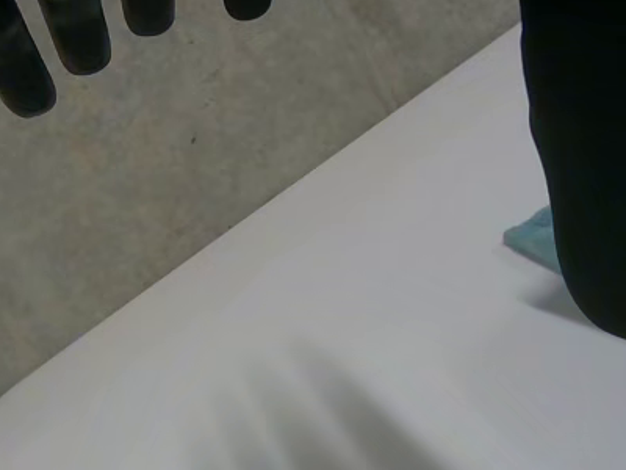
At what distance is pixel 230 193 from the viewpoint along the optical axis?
0.654m

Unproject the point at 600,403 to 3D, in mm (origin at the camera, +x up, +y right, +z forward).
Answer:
(-62, 105, 231)

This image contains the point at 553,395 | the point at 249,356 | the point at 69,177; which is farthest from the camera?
the point at 69,177

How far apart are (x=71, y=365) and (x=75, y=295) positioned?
0.271ft

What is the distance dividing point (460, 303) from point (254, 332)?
0.158m

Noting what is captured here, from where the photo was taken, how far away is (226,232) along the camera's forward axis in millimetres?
656

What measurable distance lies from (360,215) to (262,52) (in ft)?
0.781

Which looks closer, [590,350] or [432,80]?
[590,350]

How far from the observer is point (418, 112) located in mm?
648

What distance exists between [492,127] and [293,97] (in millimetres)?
231

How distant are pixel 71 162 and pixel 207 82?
0.520ft

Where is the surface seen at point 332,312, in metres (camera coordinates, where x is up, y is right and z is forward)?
(-0.050, 0.012, 0.394)

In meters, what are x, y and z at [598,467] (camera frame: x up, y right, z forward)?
(-0.078, 0.095, 0.210)

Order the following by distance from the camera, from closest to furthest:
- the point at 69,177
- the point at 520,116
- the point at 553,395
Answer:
the point at 553,395, the point at 520,116, the point at 69,177

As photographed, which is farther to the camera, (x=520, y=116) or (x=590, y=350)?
(x=520, y=116)

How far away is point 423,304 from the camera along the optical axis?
34.7 cm

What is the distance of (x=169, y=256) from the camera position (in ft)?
2.115

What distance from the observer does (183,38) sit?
60.8 centimetres

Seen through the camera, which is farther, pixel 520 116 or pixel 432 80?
pixel 432 80

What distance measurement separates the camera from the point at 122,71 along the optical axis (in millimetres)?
594

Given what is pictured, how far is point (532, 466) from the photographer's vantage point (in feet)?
0.733

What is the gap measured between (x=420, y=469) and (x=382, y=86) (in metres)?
0.511

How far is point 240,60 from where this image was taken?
631mm
